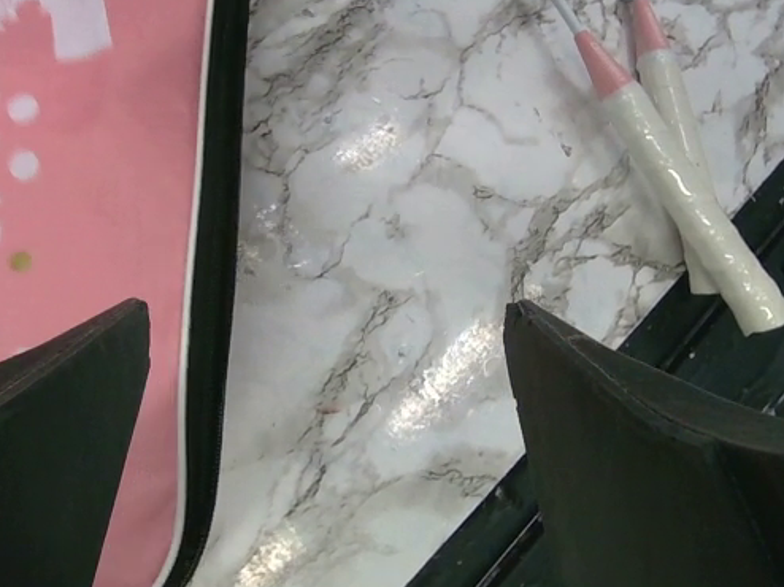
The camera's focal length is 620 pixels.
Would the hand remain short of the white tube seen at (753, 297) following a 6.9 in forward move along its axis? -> No.
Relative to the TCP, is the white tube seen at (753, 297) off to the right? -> Yes.
